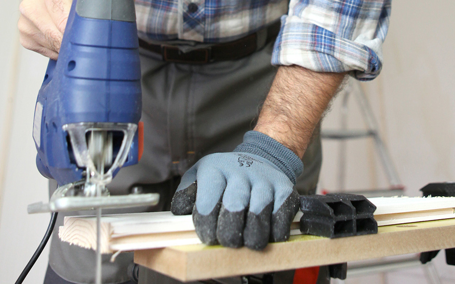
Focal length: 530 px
[INFO] camera depth of the belt buckle: 88.5 centimeters
[INFO] farther from camera (the glove cuff vs the black leather belt): the black leather belt
[INFO] spatial distance the surface at x=313, y=41 to the glove cuff at x=272, y=153: 17.0 centimeters
[INFO] sensor-to-gray work glove distance: 56.0 centimeters
